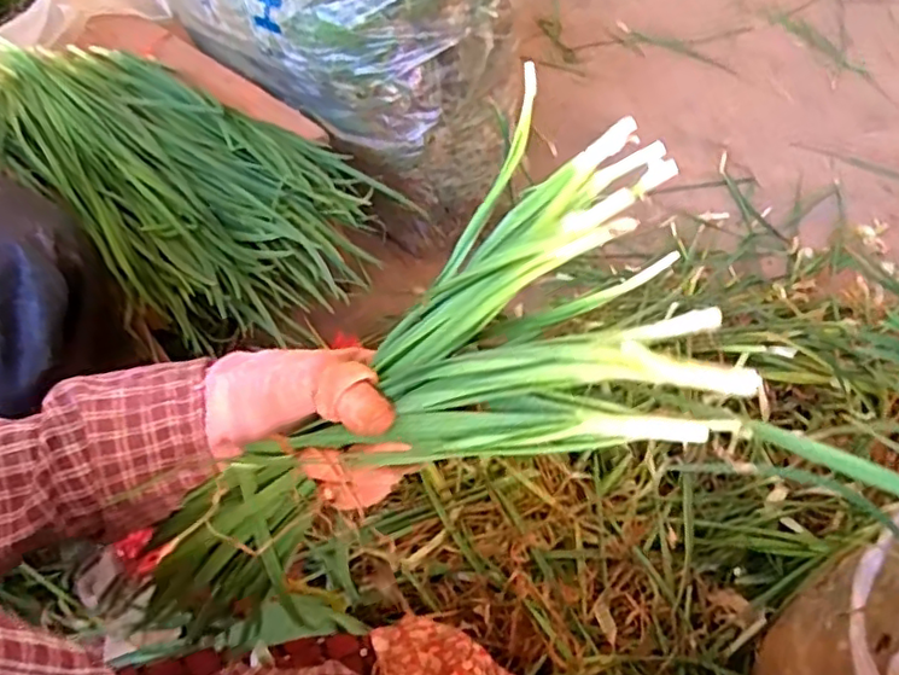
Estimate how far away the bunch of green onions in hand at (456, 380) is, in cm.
35.0
